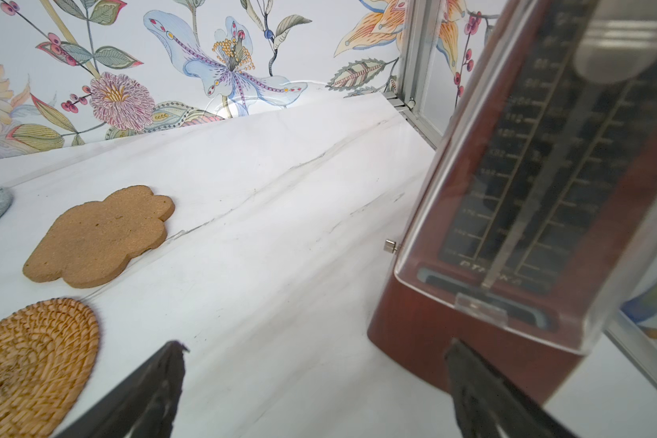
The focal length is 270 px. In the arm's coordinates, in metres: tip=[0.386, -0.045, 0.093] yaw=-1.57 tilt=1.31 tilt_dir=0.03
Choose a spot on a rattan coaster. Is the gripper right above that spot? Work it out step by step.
Rattan coaster: at (13, 382)
Spot straight below the gripper: (325, 420)
Error right in the image ≈ -0.202 m
Error up in the image ≈ 0.018 m
Image right, in the arm's axes = (cos(yaw), sin(yaw)) = (cos(-1.57), sin(-1.57)) = (0.001, -1.000)
Image up, in the arm's axes = (-sin(yaw), cos(yaw)) = (1.000, 0.001)
Move = error right × image right + error up × image up = -0.202 × (0.001, -1.000) + 0.018 × (1.000, 0.001) = (0.018, 0.202) m
Goal = tip + move = (0.386, -0.045) + (0.018, 0.202) = (0.404, 0.157) m
Distance to move = √(0.018² + 0.202²) = 0.203 m
Lined up (within 0.02 m)? 0.203 ≥ 0.02, so no
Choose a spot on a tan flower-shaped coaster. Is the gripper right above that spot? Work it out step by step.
Tan flower-shaped coaster: at (106, 232)
Spot straight below the gripper: (325, 420)
Error right in the image ≈ -0.206 m
Error up in the image ≈ 0.135 m
Image right, in the arm's axes = (cos(yaw), sin(yaw)) = (cos(-1.57), sin(-1.57)) = (0.001, -1.000)
Image up, in the arm's axes = (-sin(yaw), cos(yaw)) = (1.000, 0.001)
Move = error right × image right + error up × image up = -0.206 × (0.001, -1.000) + 0.135 × (1.000, 0.001) = (0.135, 0.206) m
Goal = tip + move = (0.386, -0.045) + (0.135, 0.206) = (0.521, 0.161) m
Distance to move = √(0.135² + 0.206²) = 0.246 m
Lined up (within 0.02 m)? 0.246 ≥ 0.02, so no
